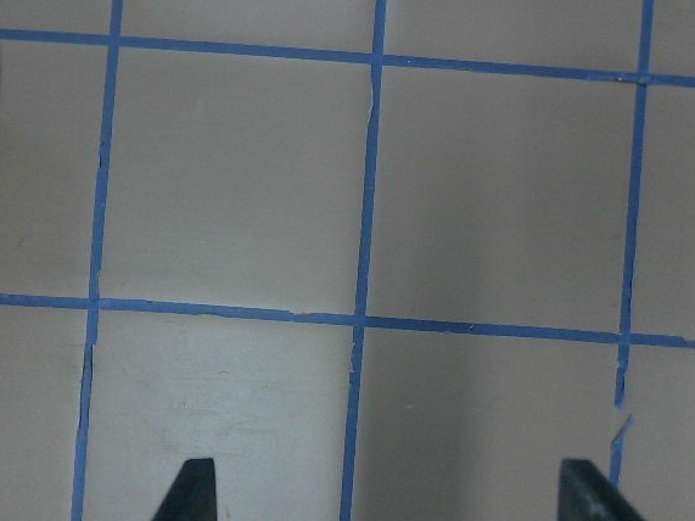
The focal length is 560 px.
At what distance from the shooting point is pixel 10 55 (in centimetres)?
51.1

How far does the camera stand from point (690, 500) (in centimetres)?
51.4

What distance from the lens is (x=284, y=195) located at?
1.685ft

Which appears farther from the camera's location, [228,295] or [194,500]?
[228,295]

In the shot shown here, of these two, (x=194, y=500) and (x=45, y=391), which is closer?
(x=194, y=500)

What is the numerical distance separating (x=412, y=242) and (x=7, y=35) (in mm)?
414

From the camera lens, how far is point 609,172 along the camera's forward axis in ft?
1.711

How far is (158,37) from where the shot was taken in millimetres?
515

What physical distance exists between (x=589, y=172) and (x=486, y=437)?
26.0cm

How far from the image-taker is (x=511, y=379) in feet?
1.682

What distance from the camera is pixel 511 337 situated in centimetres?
51.4

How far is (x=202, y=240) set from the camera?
51.0 cm

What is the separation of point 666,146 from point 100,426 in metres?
0.575

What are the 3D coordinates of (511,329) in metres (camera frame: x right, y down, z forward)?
(0.149, 0.063, 0.514)

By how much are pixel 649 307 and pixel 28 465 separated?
22.82 inches

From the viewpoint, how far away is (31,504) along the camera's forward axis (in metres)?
0.497

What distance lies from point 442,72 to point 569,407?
1.070ft

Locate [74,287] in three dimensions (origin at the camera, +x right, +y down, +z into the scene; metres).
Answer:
(-0.246, 0.025, 0.506)

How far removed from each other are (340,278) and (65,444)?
11.38 inches

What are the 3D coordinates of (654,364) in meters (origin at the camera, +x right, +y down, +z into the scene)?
(0.279, 0.095, 0.517)
